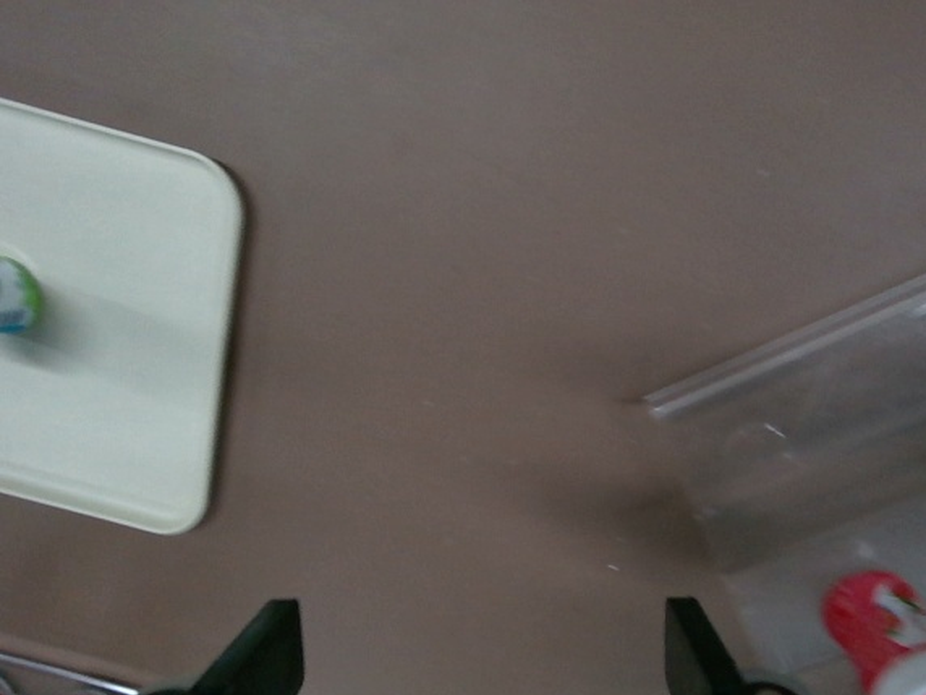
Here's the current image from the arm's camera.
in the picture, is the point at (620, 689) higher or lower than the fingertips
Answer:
The point at (620, 689) is lower in the picture.
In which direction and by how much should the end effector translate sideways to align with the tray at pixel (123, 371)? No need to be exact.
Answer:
11 inches left to line up with the tray at pixel (123, 371).
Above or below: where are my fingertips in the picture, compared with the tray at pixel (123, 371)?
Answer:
The fingertips appear below the tray at pixel (123, 371) in the picture.
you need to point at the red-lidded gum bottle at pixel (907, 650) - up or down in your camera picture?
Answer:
The answer is down.
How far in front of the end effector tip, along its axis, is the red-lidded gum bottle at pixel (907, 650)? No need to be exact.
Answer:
That'd be 5 inches.
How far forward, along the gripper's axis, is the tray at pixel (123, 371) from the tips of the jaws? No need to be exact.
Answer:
The tray at pixel (123, 371) is 11 inches ahead.
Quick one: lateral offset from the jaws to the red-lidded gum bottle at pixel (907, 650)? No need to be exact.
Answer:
Roughly 7 inches right.
